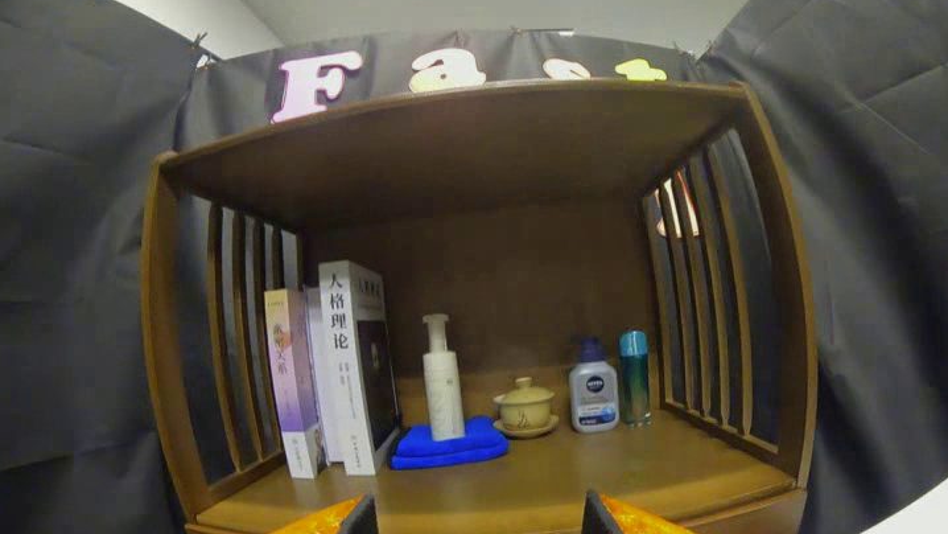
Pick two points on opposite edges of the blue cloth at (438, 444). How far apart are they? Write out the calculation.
Actual span ≈ 12.4 cm
Edges: (394, 451), (501, 435)
Apparent span = sqrt((501 - 394)^2 + (451 - 435)^2) = 108 px
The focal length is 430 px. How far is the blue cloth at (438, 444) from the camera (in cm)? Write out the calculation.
Distance = focal length * actual span / apparent span = 430 * 12.4 / 108 = 49.4 cm
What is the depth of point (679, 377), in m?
0.571
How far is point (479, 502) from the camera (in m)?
0.358
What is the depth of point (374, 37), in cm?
117.6
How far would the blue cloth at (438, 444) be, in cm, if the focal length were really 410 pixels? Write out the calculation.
Distance = focal length * actual span / apparent span = 410 * 12.4 / 108 = 47.1 cm
